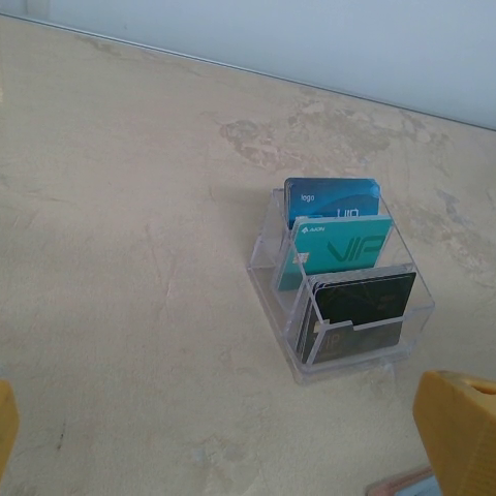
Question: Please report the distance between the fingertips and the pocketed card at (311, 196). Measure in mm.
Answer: 217 mm

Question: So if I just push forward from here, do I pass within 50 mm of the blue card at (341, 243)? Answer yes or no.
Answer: no

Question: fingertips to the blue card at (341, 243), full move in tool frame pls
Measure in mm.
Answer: right by 93 mm, then down by 52 mm, then forward by 189 mm

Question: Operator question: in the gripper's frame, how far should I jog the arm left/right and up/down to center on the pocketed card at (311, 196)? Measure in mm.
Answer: right by 71 mm, then down by 23 mm

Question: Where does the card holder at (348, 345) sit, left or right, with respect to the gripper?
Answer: right

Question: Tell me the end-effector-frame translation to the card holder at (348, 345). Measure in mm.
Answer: right by 92 mm, then down by 105 mm, then forward by 142 mm

